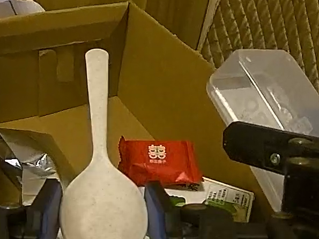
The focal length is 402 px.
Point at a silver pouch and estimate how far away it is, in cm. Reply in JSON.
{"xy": [22, 158], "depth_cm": 30.7}
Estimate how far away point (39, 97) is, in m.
0.442
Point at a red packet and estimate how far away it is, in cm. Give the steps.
Position in the image: (158, 161)
Edge pixels: (119, 161), (197, 162)
Span in the image = sqrt((197 - 119)^2 + (162 - 161)^2) = 78 px
Physical span: about 6.4 cm
Distance = focal length * physical span / span in the image = 402 * 6.4 / 78 = 33.0 cm
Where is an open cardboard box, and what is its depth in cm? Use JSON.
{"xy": [161, 51], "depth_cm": 40.3}
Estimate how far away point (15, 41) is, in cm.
39.0
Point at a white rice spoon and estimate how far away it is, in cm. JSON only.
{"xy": [100, 174], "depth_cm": 16.4}
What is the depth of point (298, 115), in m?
0.182
